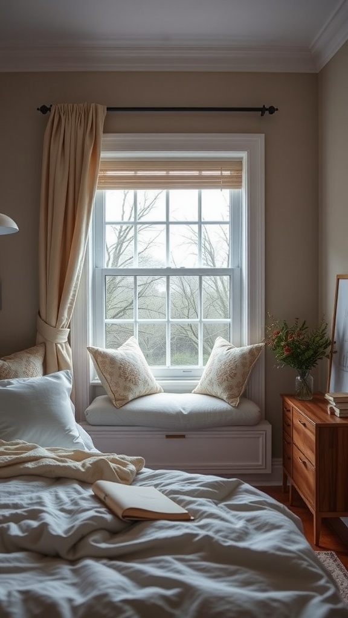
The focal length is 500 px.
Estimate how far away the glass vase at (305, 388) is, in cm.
327.9
